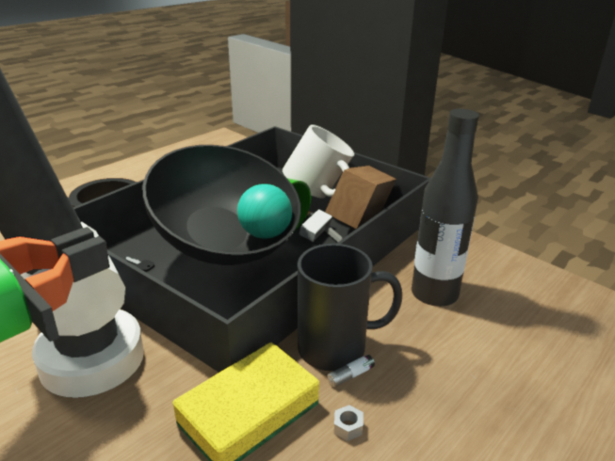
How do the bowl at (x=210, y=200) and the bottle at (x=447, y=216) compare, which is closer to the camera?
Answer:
the bottle
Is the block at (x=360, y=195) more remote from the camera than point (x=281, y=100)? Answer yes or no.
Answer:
no
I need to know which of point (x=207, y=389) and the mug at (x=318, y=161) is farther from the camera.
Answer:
the mug at (x=318, y=161)
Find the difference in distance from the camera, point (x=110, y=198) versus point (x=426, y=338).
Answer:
122 mm
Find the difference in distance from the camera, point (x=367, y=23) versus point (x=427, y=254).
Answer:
1305 mm
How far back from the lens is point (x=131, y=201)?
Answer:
766 mm
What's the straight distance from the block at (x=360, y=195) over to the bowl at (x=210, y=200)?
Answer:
198 mm
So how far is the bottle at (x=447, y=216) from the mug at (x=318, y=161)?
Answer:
245 mm
